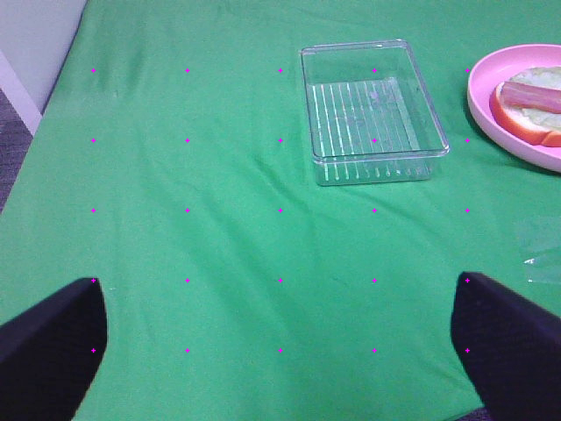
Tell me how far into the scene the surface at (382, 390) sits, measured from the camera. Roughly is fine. 13 inches
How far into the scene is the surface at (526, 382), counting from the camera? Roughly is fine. 4 inches
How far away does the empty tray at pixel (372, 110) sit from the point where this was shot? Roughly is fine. 21 inches
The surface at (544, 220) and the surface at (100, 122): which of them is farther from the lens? The surface at (100, 122)
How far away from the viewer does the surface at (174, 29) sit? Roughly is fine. 26 inches
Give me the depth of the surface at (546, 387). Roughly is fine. 3 inches
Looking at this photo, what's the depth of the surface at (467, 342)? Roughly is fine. 4 inches
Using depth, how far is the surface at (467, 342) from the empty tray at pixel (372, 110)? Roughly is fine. 17 inches
